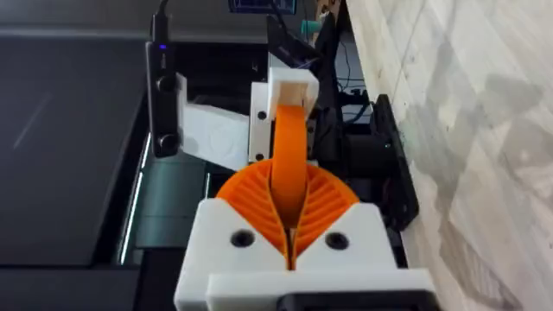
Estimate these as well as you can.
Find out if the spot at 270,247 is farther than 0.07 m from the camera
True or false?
true
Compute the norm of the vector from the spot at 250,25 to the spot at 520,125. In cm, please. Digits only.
354.5
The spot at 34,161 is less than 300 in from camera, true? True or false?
true
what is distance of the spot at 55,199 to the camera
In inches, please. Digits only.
98.8
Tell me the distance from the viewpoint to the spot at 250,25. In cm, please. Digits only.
345.8
